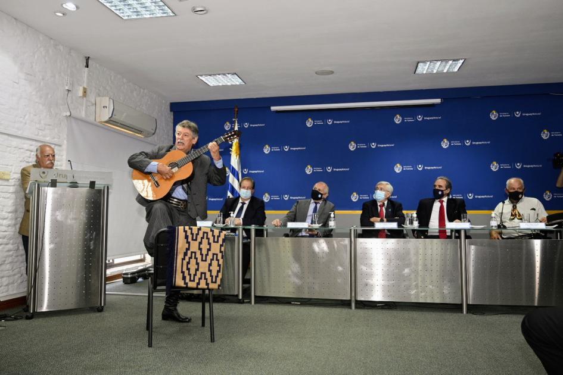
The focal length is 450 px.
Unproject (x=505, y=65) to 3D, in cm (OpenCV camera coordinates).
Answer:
(305, -167, 607)

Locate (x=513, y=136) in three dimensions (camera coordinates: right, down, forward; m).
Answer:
(3.67, -0.81, 7.06)

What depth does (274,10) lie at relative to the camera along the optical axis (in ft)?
14.6

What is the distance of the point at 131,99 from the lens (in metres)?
6.86

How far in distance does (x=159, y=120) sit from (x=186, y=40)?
2772 millimetres

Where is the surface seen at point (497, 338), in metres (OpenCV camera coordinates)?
(1.54, 1.08, 3.18)

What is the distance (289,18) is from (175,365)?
3.55 metres

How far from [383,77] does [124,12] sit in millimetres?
3746

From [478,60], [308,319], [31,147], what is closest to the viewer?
[308,319]

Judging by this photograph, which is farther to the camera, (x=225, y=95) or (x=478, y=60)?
(x=225, y=95)

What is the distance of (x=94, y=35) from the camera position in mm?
5102

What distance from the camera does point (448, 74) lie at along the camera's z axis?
651cm

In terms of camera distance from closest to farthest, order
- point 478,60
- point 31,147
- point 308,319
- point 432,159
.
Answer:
point 308,319 → point 31,147 → point 478,60 → point 432,159

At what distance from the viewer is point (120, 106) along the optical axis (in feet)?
20.2

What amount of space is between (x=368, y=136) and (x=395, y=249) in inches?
136

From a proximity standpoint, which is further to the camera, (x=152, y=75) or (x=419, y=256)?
(x=152, y=75)

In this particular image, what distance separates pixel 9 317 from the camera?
12.6 feet

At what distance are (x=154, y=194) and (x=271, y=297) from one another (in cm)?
200

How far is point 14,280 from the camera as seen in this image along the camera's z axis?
4645 mm

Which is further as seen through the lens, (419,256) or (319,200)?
(319,200)

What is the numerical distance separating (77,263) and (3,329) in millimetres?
758

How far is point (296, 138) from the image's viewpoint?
7.74 meters

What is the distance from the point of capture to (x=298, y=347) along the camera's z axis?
291cm
